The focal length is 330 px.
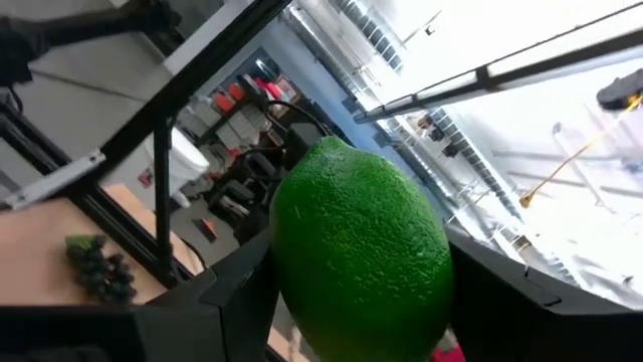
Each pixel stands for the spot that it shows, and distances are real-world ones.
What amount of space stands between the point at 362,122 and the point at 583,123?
111.97 inches

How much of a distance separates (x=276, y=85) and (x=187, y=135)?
3.444ft

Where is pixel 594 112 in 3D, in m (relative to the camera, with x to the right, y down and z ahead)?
(2.186, -0.570, 2.598)

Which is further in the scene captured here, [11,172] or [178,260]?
[11,172]

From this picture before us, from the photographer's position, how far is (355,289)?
2.91 inches

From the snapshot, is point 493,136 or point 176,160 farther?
point 493,136

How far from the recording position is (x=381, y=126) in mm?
5063

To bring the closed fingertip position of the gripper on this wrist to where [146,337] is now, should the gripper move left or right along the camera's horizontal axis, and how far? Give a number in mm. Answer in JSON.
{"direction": "left", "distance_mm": 31}

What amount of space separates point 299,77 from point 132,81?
229.8 cm

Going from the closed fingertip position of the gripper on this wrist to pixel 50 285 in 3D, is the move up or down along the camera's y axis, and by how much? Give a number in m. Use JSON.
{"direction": "down", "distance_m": 0.122}

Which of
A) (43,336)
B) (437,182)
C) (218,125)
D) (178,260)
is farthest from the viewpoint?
(437,182)

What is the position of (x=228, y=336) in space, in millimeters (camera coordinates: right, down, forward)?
(-18, 29, 61)

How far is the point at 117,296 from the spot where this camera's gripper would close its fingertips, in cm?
51.4

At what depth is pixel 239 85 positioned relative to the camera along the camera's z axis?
244.5cm

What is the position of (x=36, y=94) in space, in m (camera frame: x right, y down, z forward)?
(-2.044, -0.633, 2.299)

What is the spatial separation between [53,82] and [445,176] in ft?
14.731

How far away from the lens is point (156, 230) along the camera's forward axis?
61.7cm

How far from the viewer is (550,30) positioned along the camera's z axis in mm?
2527

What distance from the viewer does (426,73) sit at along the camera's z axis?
12.704 ft

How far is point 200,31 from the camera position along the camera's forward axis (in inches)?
210.84

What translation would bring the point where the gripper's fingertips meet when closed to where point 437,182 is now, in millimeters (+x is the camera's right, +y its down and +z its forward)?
(1696, -24, 4745)

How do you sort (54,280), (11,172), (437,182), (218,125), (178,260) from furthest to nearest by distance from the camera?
(437,182) → (218,125) → (11,172) → (178,260) → (54,280)

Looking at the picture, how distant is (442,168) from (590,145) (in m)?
1.920

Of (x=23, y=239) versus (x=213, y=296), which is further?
(x=23, y=239)

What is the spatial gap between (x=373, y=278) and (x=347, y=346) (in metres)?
0.018

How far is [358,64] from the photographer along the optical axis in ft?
15.125

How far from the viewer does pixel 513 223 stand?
4309 mm
